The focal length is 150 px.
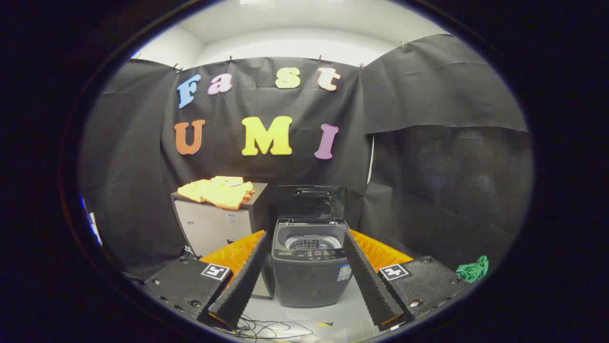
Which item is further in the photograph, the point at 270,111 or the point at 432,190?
the point at 270,111

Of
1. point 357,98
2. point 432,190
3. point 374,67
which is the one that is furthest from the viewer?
point 357,98

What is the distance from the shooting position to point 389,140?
0.882 metres

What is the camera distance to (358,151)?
3.655 feet

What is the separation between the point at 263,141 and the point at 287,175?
1.081ft

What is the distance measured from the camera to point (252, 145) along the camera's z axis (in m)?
1.029

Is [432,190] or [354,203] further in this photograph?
[354,203]

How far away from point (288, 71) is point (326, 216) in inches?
48.80

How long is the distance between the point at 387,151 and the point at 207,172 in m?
1.316

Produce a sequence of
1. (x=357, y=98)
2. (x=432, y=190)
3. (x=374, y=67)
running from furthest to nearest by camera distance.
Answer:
(x=357, y=98)
(x=374, y=67)
(x=432, y=190)

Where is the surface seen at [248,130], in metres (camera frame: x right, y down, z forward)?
(-0.437, -0.354, 1.003)

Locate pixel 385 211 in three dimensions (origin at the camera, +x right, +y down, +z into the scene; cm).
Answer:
(51.3, 29.7, 91.2)

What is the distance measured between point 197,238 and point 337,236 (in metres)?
0.688

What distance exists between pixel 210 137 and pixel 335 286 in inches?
53.91

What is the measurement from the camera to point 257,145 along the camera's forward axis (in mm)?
1036

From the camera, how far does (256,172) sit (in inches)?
42.32

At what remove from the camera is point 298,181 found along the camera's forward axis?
114.2 cm

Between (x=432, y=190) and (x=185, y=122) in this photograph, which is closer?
(x=432, y=190)

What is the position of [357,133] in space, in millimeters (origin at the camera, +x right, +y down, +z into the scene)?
(371, -346, 1094)

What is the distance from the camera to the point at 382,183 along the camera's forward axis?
96.1 cm

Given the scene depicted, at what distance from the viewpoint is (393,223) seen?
0.829 metres

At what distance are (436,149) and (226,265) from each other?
85.2 centimetres

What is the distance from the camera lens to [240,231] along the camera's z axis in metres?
0.490
